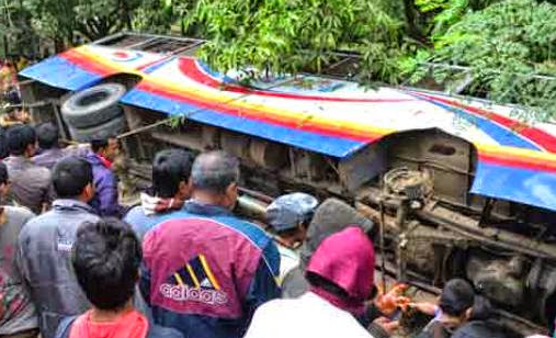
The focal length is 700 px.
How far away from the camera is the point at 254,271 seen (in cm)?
282

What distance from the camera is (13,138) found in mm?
4728

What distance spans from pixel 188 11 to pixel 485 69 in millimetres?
4196

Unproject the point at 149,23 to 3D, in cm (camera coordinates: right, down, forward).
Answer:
(-204, -231, 1116)

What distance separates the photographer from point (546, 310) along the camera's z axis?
517 centimetres

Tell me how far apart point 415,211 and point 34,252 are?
3341 millimetres

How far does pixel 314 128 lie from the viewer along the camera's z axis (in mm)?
6094

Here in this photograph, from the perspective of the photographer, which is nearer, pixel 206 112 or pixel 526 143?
pixel 526 143

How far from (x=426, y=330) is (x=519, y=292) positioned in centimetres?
227

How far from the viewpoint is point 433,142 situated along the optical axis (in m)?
5.84

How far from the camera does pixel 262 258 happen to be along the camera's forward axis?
2.82 m

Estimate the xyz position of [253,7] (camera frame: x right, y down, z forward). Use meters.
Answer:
(-0.24, -1.59, 6.93)

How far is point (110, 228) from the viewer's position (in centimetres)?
234

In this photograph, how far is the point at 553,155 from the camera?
4.76 metres

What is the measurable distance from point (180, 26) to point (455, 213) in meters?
6.85

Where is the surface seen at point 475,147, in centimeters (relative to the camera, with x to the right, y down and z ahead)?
(148, -16, 531)

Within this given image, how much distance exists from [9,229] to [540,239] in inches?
145

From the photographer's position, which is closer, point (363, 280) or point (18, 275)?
point (363, 280)

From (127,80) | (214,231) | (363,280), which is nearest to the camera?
(363,280)

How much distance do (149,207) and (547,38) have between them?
10.4ft

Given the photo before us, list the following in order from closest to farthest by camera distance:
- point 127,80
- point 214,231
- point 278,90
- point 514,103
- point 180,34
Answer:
point 214,231 < point 514,103 < point 278,90 < point 127,80 < point 180,34

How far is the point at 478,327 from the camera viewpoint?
211 centimetres

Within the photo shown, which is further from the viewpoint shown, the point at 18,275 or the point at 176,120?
the point at 176,120
